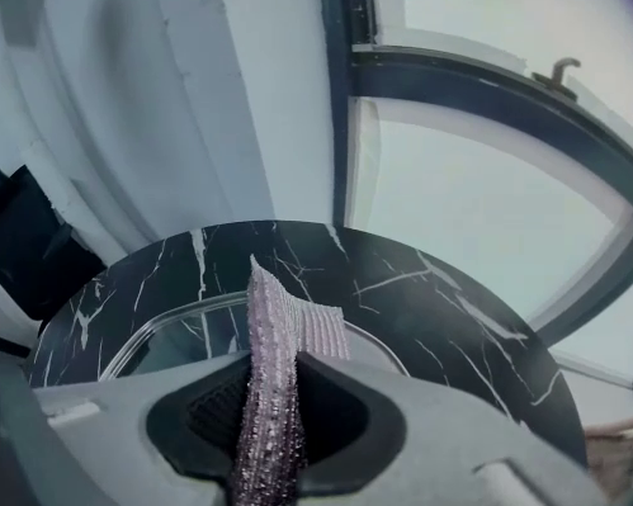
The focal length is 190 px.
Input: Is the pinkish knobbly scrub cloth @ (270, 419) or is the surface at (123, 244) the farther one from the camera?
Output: The surface at (123, 244)
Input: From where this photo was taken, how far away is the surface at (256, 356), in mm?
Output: 87 millimetres
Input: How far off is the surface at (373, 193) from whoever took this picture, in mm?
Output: 558 millimetres
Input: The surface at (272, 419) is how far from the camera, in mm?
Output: 71 millimetres
